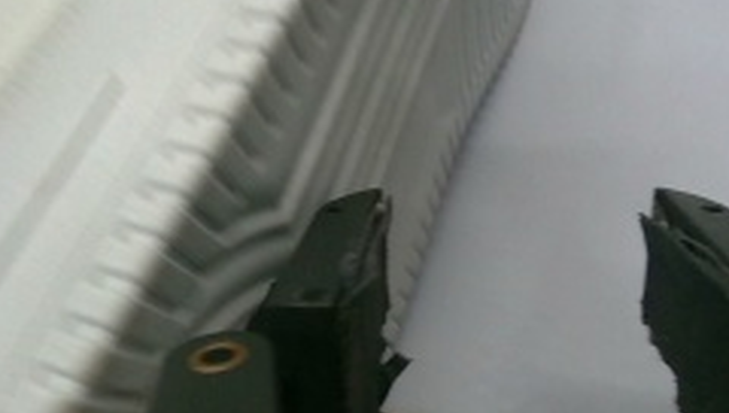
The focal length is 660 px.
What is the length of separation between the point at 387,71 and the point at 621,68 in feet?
0.301

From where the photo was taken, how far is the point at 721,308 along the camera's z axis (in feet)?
0.234

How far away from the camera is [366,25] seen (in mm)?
109

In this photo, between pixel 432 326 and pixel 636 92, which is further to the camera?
pixel 636 92

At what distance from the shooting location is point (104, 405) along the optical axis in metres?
0.071

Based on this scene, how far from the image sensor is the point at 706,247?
7.9 cm

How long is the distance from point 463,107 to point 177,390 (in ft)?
0.360

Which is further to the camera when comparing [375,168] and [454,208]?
[454,208]

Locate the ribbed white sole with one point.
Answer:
[119,68]

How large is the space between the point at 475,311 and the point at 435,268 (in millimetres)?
15

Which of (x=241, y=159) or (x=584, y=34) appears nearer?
(x=241, y=159)

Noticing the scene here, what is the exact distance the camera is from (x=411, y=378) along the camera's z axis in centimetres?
14.7

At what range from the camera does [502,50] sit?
0.596 feet

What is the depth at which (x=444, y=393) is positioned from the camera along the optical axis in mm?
142

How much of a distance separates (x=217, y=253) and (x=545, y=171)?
0.363ft

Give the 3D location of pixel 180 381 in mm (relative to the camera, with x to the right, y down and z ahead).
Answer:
(-17, 17, 66)

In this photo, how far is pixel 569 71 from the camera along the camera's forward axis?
183 millimetres

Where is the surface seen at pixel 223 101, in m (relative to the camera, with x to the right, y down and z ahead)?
(-0.017, -0.013, 0.085)
